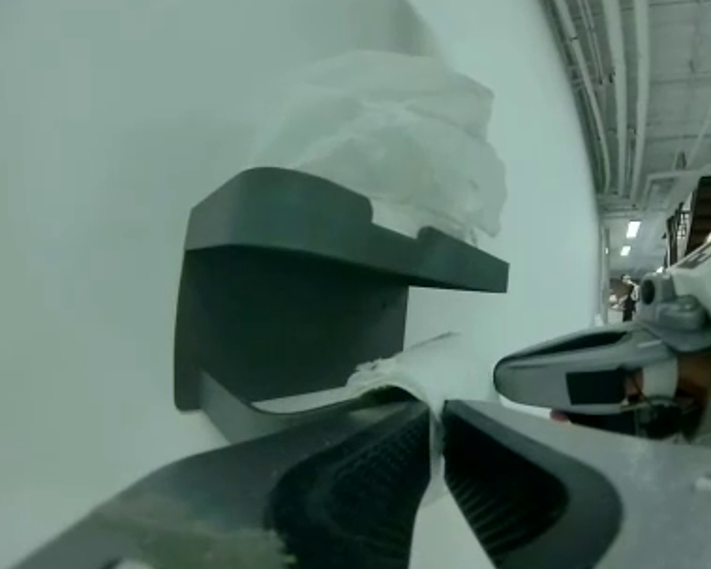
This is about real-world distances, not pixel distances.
The Euclidean distance from pixel (627,457) to pixel (379,387) measures 8.8 centimeters.
Pixel (242,276) is at a depth of 16.1 centimeters.
The distance between the lens and pixel (267,4) is 13.6 centimeters.
Measured in 3D, the distance from pixel (242,276) to pixel (267,4) is 17.4 centimeters.
Of pixel (625,425) and pixel (449,307), the one farther from the camera is pixel (449,307).
The segment joining pixel (625,425) and pixel (449,307) has a length of 20.0 centimeters.
Seen from the camera, pixel (379,387) lies at a depth of 11.4 centimeters.
The z-distance from the camera to pixel (291,312) is 18.1 centimeters.
